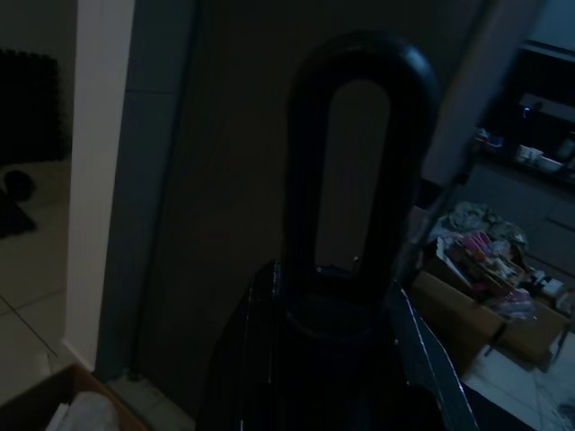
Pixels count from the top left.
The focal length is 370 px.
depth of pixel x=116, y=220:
0.738 metres
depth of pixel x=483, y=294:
1.408 metres
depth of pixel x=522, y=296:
1.409 metres
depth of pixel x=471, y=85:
0.480 metres
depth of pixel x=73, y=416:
0.769 metres
